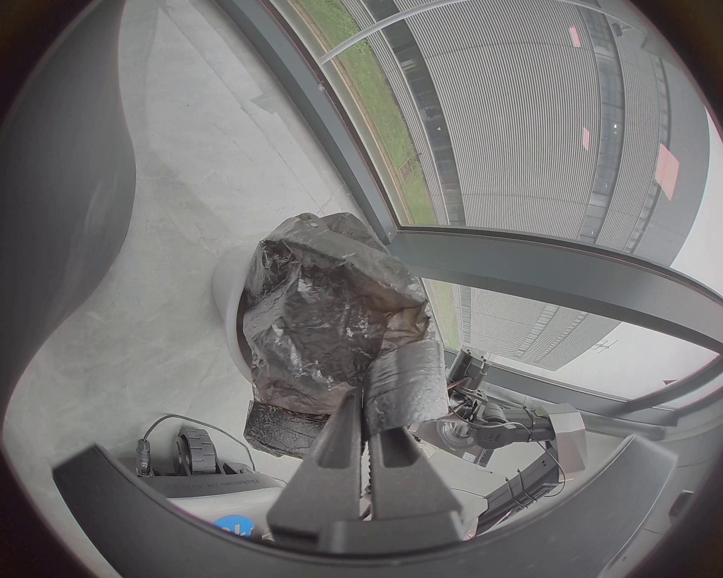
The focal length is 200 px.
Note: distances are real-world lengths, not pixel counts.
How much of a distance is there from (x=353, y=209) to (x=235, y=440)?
747 mm

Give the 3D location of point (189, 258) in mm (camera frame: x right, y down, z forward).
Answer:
(-304, -56, 276)

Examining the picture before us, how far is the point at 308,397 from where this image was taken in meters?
0.098

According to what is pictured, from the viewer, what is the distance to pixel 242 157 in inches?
11.76

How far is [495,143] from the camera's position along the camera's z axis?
0.962 feet

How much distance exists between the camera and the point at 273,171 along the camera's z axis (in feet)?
1.167

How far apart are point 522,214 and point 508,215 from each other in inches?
1.39

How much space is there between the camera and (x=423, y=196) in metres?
0.524

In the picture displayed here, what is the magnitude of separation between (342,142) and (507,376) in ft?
6.655

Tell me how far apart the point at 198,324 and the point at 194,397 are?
172mm

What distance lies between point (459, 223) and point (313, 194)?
0.423 meters

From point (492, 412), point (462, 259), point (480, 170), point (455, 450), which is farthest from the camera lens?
point (455, 450)

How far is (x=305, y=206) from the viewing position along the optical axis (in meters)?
0.439

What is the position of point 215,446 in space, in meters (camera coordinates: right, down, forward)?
(-0.376, 0.405, 0.347)

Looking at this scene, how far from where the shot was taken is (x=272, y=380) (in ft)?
0.332

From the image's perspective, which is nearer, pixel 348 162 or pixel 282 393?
pixel 282 393

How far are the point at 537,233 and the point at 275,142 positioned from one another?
675mm

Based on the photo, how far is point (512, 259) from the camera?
0.428 metres

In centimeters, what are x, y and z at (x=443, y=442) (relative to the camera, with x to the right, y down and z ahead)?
(71.4, 132.1, 134.7)

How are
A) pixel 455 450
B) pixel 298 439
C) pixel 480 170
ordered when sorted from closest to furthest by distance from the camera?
pixel 298 439 → pixel 480 170 → pixel 455 450

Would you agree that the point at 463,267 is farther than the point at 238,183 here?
Yes

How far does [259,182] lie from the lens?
13.38 inches

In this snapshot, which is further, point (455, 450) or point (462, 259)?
point (455, 450)
